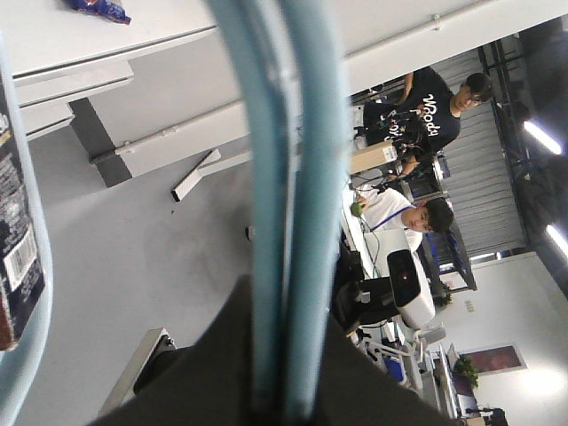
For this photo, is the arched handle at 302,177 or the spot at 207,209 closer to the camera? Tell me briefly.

The nearer one is the arched handle at 302,177.

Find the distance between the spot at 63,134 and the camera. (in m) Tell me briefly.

Depth: 1.48m.

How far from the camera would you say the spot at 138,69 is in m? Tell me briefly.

I'd estimate 1.37m.

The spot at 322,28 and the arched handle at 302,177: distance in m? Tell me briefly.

I get 0.02m.

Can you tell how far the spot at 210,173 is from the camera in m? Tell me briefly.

Somewhere near 2.33m.

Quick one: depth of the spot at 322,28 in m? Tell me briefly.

That's 0.06m.

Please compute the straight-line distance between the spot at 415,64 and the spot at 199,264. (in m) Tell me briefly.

Roughly 1.29m.

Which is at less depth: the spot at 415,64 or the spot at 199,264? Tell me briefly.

Looks like the spot at 415,64.

